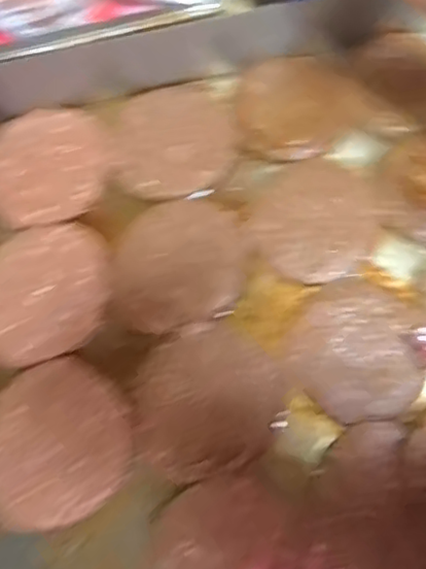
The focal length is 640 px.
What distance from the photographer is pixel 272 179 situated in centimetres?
51.9

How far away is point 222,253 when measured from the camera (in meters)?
0.507

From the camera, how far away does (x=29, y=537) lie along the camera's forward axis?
474 mm

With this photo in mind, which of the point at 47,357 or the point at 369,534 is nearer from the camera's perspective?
the point at 369,534

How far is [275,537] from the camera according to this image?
0.455 meters

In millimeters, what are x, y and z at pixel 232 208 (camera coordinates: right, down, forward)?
(15, -61, 516)

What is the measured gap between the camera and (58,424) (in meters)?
0.491

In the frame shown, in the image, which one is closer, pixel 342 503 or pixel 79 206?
pixel 342 503

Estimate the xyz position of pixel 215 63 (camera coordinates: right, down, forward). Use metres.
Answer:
(0.001, -0.209, 0.587)

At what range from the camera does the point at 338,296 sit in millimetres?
492

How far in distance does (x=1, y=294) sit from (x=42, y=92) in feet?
0.609

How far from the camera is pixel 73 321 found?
0.506 m

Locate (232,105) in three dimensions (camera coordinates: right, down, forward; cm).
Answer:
(1.5, -15.3, 53.9)

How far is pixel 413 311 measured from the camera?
1.545ft

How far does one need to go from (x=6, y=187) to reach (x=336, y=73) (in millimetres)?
289

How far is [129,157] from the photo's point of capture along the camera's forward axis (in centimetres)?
54.2

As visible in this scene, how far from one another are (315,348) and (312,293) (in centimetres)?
4.2

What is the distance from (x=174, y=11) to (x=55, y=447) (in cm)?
33.0

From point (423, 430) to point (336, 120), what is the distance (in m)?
0.248

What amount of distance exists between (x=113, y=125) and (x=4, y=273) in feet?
0.481

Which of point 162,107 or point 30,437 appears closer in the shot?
point 30,437
